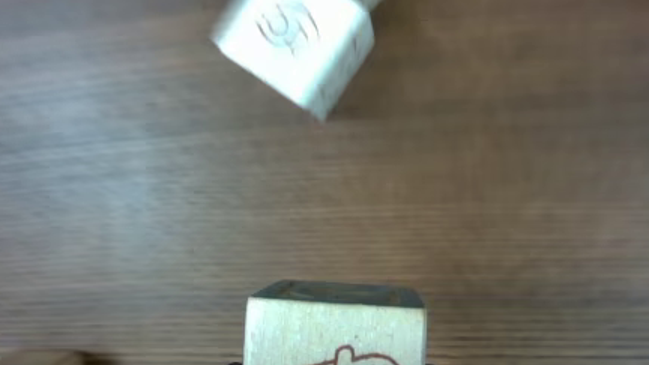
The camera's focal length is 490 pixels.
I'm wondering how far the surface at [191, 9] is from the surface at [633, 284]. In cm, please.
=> 17 cm
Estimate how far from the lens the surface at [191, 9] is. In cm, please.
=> 17 cm
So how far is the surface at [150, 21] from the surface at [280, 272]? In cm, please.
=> 10 cm
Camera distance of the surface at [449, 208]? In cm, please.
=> 16 cm
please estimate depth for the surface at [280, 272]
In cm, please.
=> 17 cm
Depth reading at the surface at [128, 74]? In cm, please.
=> 17 cm
